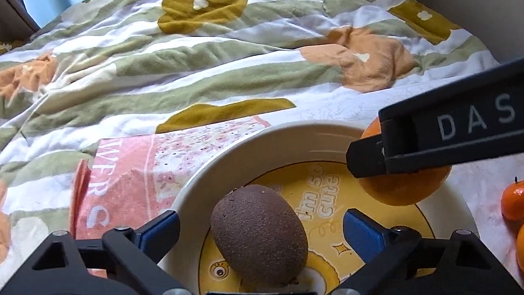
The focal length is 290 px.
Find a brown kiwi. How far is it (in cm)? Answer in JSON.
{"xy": [259, 238], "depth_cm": 14.1}
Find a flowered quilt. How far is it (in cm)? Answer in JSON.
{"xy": [226, 47], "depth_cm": 63.8}
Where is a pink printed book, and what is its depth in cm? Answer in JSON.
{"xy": [142, 171], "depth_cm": 22.4}
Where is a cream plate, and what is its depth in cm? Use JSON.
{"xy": [249, 148], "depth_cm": 19.5}
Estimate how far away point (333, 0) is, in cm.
72.2
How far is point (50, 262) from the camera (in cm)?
7.3
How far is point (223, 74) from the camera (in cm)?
57.8
